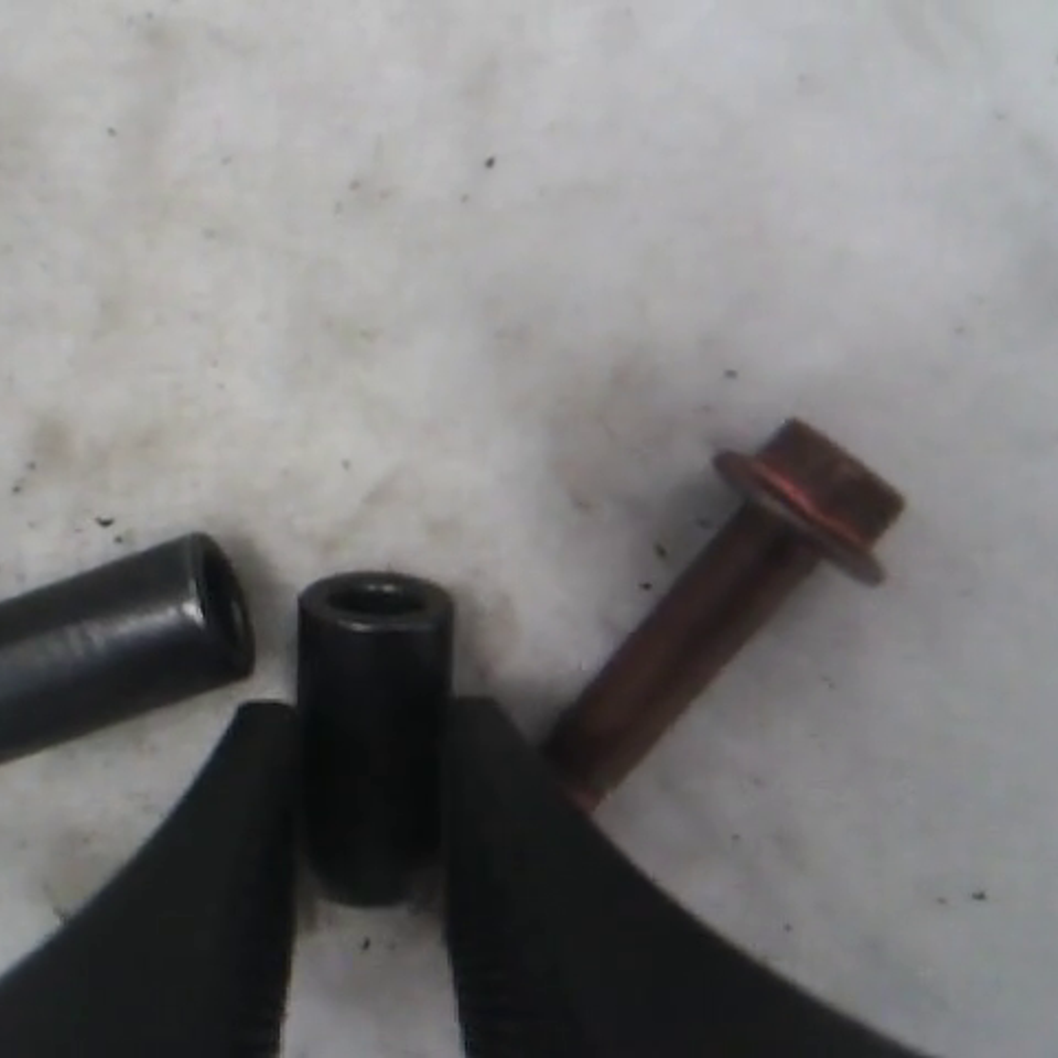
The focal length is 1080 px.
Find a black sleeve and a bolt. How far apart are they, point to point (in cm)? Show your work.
Black sleeve: at (371, 649), depth ≈ 11.3 cm
Bolt: at (724, 598), depth ≈ 11.8 cm
Gap across the image ≈ 3.9 cm
Depth gap = 11.8 − 11.3 = 0.5 cm
Distance = √(gap across the image² + depth gap²) = √(3.9² + 0.5²) = 3.9 cm
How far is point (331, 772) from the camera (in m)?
0.12
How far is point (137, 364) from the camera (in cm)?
12.6
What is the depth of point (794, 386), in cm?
12.3
